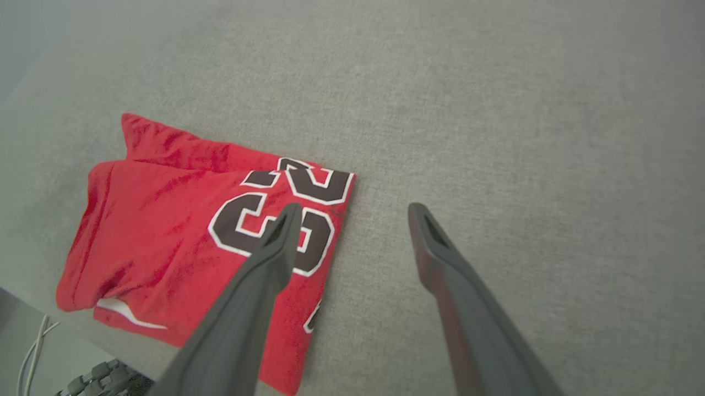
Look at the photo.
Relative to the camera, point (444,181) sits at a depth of 203 millimeters.
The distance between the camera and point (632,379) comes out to 149 millimeters.
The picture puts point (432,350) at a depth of 173 millimeters.
